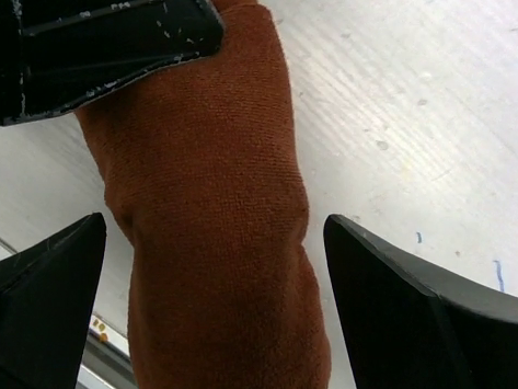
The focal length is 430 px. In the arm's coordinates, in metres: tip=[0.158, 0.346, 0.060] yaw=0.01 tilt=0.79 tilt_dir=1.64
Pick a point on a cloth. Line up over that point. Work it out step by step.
Cloth: at (191, 145)
Going straight down, the gripper lands at: (213, 225)
Error right in the image ≈ -0.007 m
Error up in the image ≈ 0.028 m
Image right, in the arm's axes = (cos(yaw), sin(yaw)) = (cos(0.01), sin(0.01)) = (1.000, 0.010)
Image up, in the arm's axes = (-sin(yaw), cos(yaw)) = (-0.010, 1.000)
Move = error right × image right + error up × image up = -0.007 × (1.000, 0.010) + 0.028 × (-0.010, 1.000) = (-0.007, 0.028) m
Goal = tip + move = (0.158, 0.346) + (-0.007, 0.028) = (0.151, 0.374) m
Distance to move = √((-0.007)² + 0.028²) = 0.029 m
Lined up before the move (within 0.02 m)? 0.029 ≥ 0.02, so no
